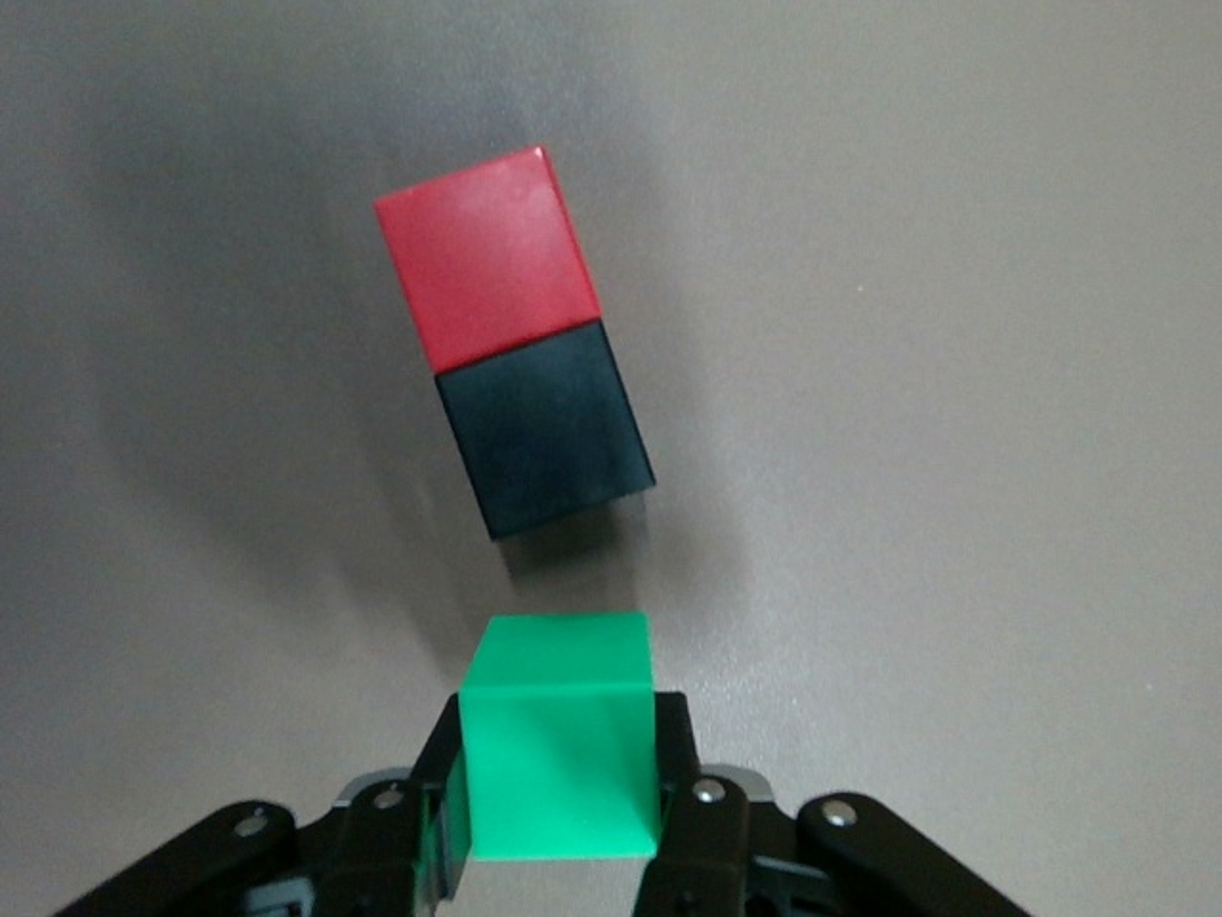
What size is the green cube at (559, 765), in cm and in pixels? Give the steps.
Actual size ≈ 5.0 cm
Edge pixels: (553, 616), (564, 858)
Size in the image = √((564 − 553)² + (858 − 616)²) = 242 px
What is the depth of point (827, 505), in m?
0.186
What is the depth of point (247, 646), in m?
0.180
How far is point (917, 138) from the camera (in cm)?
18.1
